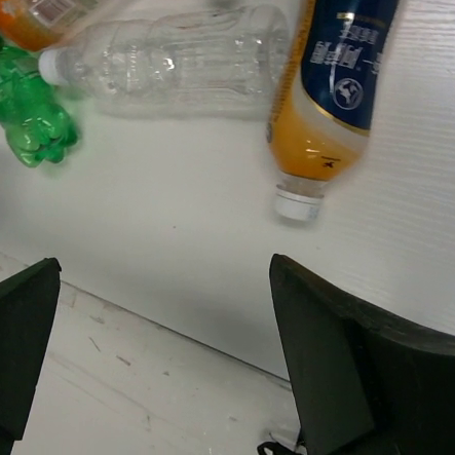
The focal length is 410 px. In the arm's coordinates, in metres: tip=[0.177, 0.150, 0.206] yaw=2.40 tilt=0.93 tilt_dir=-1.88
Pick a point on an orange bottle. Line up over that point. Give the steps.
Orange bottle: pixel (43, 2)
Spot straight below the gripper: (291, 222)
Offset right in the picture ≈ -0.183 m
Offset up in the picture ≈ 0.181 m
Picture right, in the arm's axes = (cos(yaw), sin(yaw)) = (cos(2.40), sin(2.40)) = (-0.737, 0.675)
Picture up, in the arm's axes = (-sin(yaw), cos(yaw)) = (-0.675, -0.737)
Move = offset right × picture right + offset up × picture up = -0.183 × (-0.737, 0.675) + 0.181 × (-0.675, -0.737) = (0.013, -0.257) m
Target = tip + move = (0.177, 0.150) + (0.013, -0.257) = (0.190, -0.107) m
Distance to move = √(0.013² + (-0.257)²) = 0.257 m
Lined up before moving (within 0.02 m)? 0.257 ≥ 0.02, so no
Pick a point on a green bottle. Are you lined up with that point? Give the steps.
Green bottle: pixel (40, 130)
Spot straight below the gripper: (291, 222)
Offset right in the picture ≈ -0.212 m
Offset up in the picture ≈ 0.081 m
Picture right, in the arm's axes = (cos(yaw), sin(yaw)) = (cos(2.40), sin(2.40)) = (-0.737, 0.675)
Picture up, in the arm's axes = (-sin(yaw), cos(yaw)) = (-0.675, -0.737)
Move = offset right × picture right + offset up × picture up = -0.212 × (-0.737, 0.675) + 0.081 × (-0.675, -0.737) = (0.102, -0.203) m
Target = tip + move = (0.177, 0.150) + (0.102, -0.203) = (0.279, -0.053) m
Distance to move = √(0.102² + (-0.203)²) = 0.227 m
Lined up (within 0.02 m)? 0.227 ≥ 0.02, so no
